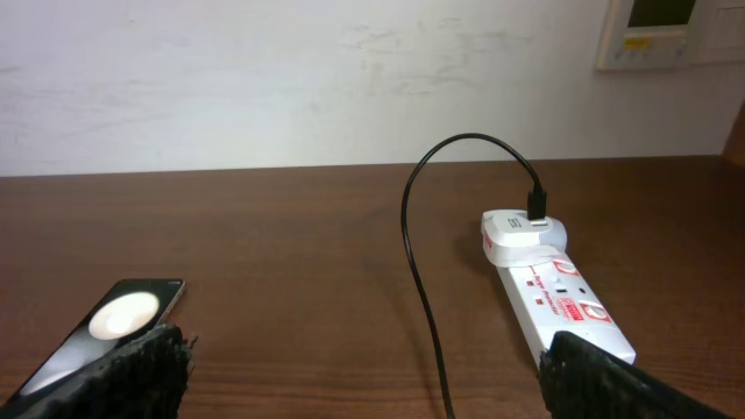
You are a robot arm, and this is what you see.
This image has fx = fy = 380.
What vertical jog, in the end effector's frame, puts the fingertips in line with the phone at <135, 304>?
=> 0.153 metres down
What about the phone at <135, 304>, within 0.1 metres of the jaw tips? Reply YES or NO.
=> NO
